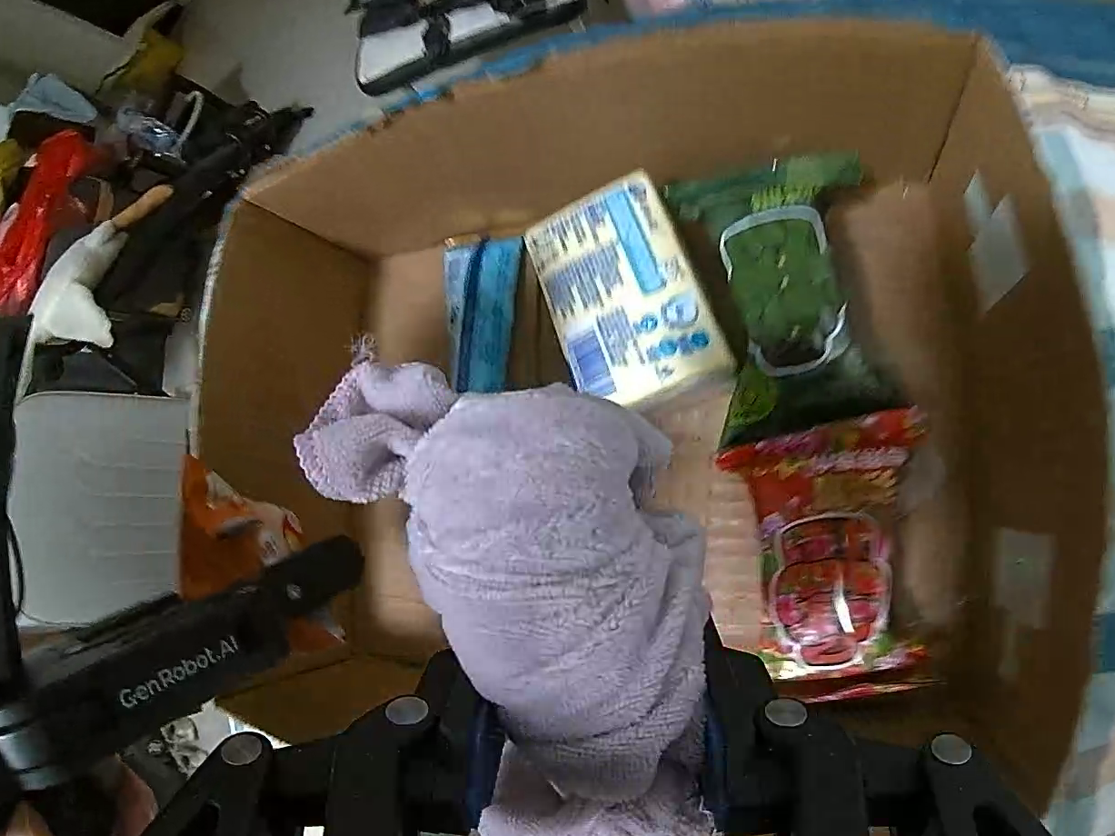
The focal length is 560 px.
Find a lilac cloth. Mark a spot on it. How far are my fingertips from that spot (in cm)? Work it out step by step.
Where the fingertips would meet: at (598, 615), depth ≈ 12.9 cm
Lilac cloth: at (570, 600), depth ≈ 7.8 cm
Forward = object depth - fingertip depth = 7.8 - 12.9 = -5.1 cm
Right of the fingertips ≈ -0.4 cm
Down from the fingertips ≈ -1.7 cm
Distance = sqrt(forward^2 + right^2 + down^2) = sqrt((-5.1)^2 + (-0.4)^2 + (-1.7)^2) = 5.4 cm
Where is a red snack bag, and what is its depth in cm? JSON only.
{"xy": [822, 489], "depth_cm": 19.6}
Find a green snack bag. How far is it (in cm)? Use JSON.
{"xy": [807, 374], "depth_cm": 19.3}
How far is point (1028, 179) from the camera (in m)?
0.119
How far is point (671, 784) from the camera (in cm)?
8.6
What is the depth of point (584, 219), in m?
0.223
